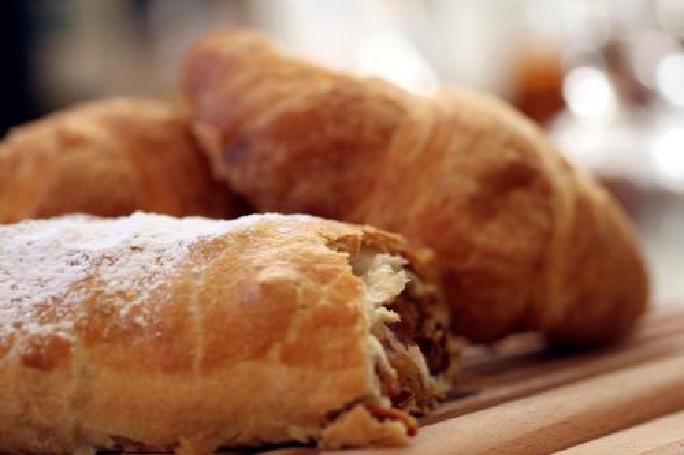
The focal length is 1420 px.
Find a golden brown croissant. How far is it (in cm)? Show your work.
Position in the image: (424, 187)
Edge pixels: (186, 64), (646, 298)
Size in pixels = √((646 − 186)² + (298 − 64)²) = 516 px
Real size ≈ 13.0 cm
Distance = focal length × real size ÷ size in pixels = 1420 × 13.0 ÷ 516 = 35.8 cm
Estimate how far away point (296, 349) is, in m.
0.273
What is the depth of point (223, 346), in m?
0.275
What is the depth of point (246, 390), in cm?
27.4
